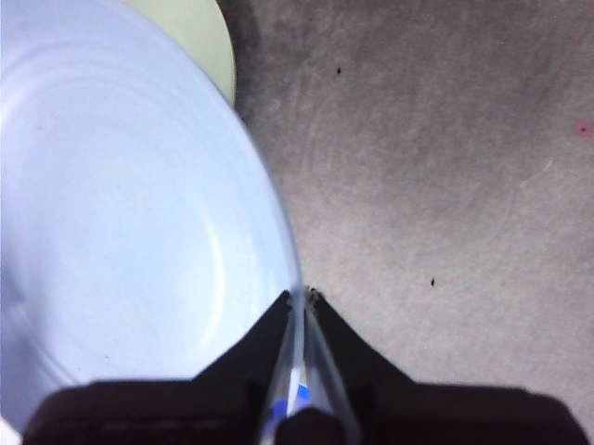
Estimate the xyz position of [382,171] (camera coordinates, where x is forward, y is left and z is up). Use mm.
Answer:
(304, -57, 36)

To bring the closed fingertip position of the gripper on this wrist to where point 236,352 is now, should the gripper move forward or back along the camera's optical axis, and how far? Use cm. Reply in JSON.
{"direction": "back", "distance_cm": 4.3}

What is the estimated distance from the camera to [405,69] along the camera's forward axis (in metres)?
0.28

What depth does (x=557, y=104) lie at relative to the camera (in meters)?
0.26

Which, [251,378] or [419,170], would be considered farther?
[419,170]

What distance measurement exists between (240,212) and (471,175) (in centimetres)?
18.3

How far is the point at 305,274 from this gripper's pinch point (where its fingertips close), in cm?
21.1

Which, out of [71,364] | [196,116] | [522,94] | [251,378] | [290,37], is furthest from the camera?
[290,37]

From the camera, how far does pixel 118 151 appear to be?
16.9 cm

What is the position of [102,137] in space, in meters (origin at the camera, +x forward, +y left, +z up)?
(0.169, 0.081, 0.034)

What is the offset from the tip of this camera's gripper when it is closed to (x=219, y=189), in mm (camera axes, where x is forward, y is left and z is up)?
(28, 33, 38)

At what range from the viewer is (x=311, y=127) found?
0.32 meters

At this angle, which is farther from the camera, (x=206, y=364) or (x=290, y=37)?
(x=290, y=37)

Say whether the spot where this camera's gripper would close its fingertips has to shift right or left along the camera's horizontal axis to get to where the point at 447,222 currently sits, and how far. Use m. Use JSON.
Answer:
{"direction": "right", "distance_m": 0.100}

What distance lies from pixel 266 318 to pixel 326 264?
9.00 inches

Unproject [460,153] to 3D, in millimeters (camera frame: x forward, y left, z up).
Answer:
(281, -105, 45)

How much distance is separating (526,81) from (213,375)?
0.863 feet

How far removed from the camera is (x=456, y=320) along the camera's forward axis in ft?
0.99

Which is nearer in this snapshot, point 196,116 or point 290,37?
point 196,116

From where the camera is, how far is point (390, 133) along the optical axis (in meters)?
0.30

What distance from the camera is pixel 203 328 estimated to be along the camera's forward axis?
0.576 feet

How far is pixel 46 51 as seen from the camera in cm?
16.4

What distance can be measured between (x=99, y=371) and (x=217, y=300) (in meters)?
0.08

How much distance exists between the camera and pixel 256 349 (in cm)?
9.1

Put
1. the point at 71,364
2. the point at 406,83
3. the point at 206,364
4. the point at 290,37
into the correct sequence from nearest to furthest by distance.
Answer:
1. the point at 206,364
2. the point at 71,364
3. the point at 406,83
4. the point at 290,37

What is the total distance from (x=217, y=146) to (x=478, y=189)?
19.3 cm

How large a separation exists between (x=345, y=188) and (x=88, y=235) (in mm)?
186
